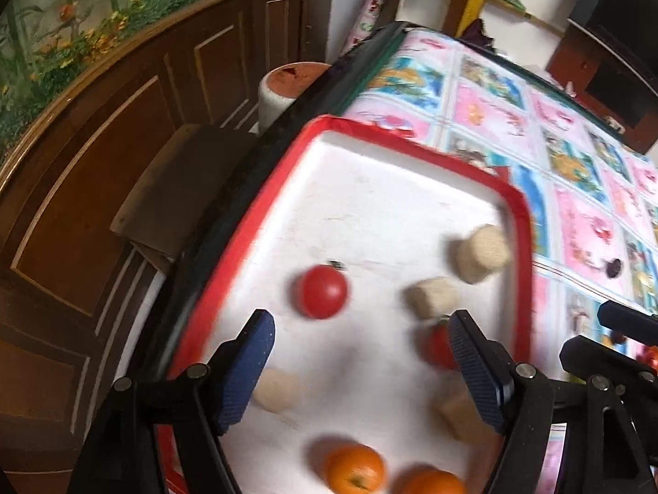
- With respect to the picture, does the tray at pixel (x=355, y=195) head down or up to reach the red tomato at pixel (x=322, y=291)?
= down
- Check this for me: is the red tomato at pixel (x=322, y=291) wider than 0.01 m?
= yes
